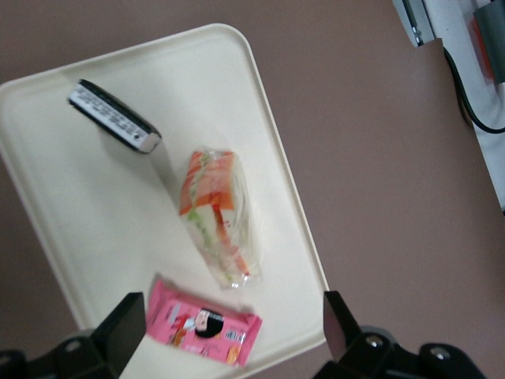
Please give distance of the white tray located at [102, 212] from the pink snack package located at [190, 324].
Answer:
14.7 centimeters
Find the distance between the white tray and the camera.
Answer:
31.9 centimeters
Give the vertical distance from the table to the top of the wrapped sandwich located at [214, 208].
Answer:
11.0 centimeters
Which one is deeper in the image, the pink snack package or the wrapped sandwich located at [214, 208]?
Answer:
the pink snack package
